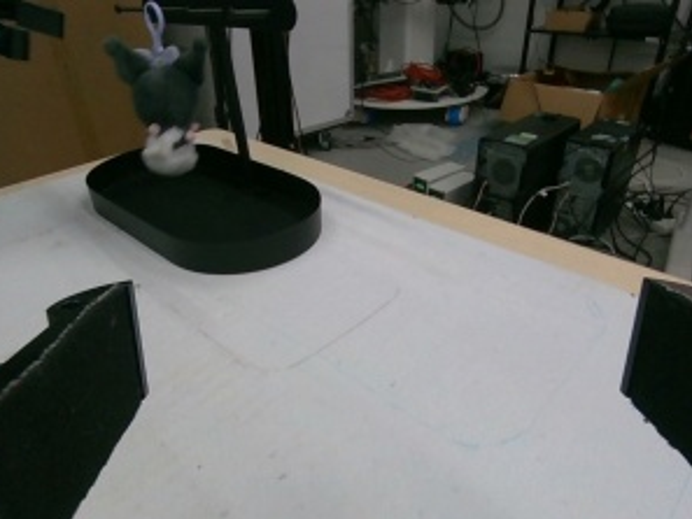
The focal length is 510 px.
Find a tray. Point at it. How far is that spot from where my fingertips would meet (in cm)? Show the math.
Where the fingertips would meet: pixel (369, 307), depth ≈ 11.2 cm
Tray: pixel (227, 217), depth ≈ 51.0 cm
Ahead = object depth - fingertip depth = 51.0 - 11.2 = 39.8 cm
Right of the fingertips ≈ -11.1 cm
Down from the fingertips ≈ -6.7 cm
Distance = √(ahead² + right² + down²) = √(39.8² + (-11.1)² + (-6.7)²) = 41.9 cm
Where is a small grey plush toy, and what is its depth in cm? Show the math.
Position in the image: (166, 77)
Edge pixels: (151, 170), (154, 56)
Apparent size = √((154 - 151)² + (170 - 56)²) = 114 px
Real size ≈ 10.9 cm
Distance from the camera = focal length · real size / apparent size = 510 · 10.9 / 114 = 48.8 cm
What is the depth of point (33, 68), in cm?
173.3
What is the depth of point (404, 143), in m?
2.650
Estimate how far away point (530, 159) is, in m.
1.519
